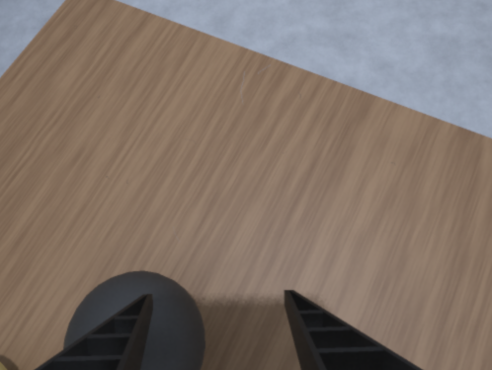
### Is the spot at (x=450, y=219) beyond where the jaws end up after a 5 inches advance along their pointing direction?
No

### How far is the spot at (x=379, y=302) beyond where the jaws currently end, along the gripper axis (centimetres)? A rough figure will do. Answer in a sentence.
For the fingertips to be even with the spot at (x=379, y=302), the arm must advance 4 centimetres.

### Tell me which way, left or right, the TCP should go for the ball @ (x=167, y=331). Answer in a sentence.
To reach the ball @ (x=167, y=331), the hand has to go left.

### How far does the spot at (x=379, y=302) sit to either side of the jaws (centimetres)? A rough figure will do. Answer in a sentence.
The side-to-side move that centers the gripper on the spot at (x=379, y=302) is 8 centimetres right.

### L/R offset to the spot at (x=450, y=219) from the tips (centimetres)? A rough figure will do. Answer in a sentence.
The side-to-side move that centers the gripper on the spot at (x=450, y=219) is 12 centimetres right.

